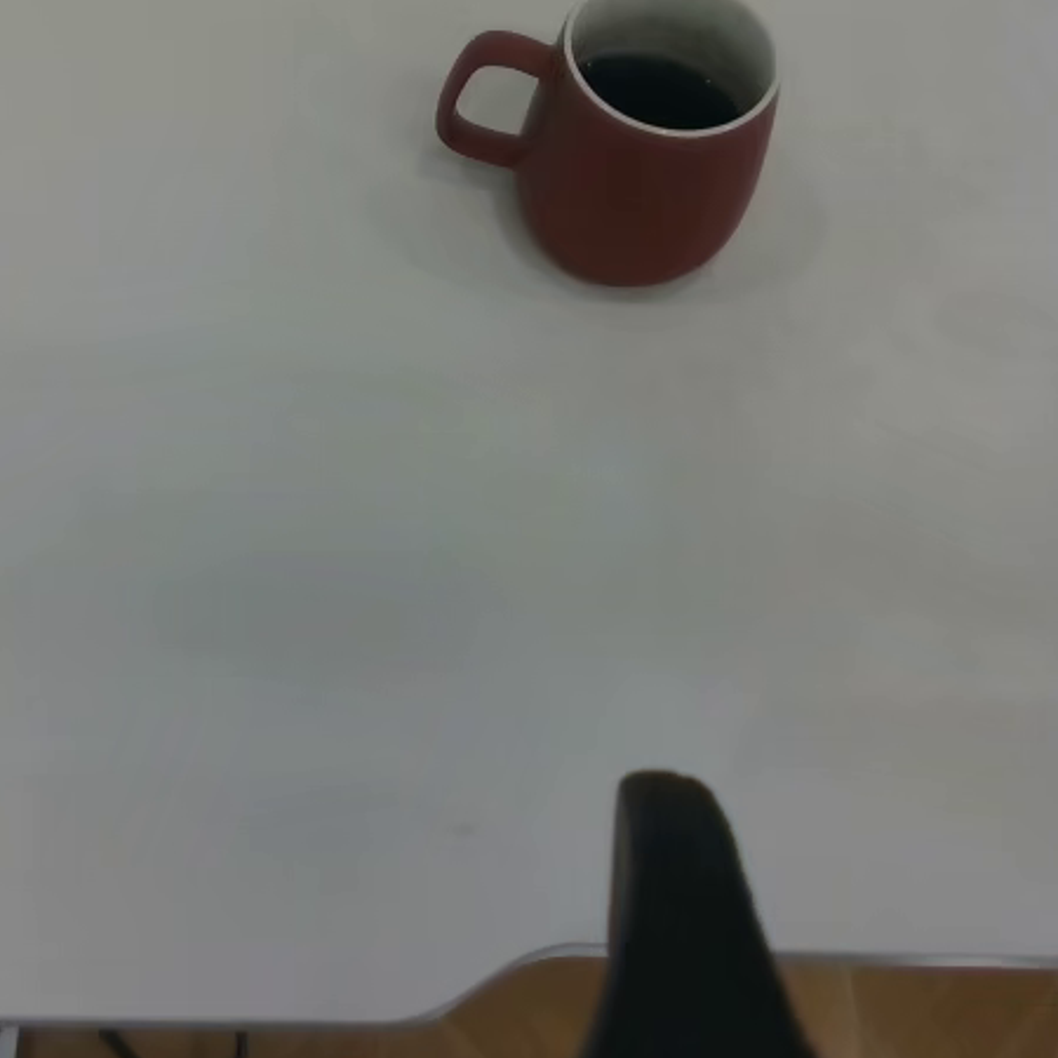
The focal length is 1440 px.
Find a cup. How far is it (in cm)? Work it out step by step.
Position in the image: (645, 175)
Opposite edges: (521, 214), (747, 8)
Apparent span = sqrt((747 - 521)^2 + (214 - 8)^2) = 306 px
Actual span: about 11.3 cm
Distance = focal length * actual span / apparent span = 1440 * 11.3 / 306 = 53.2 cm
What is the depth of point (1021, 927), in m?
0.49
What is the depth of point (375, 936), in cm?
47.3
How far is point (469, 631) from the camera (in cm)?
52.2
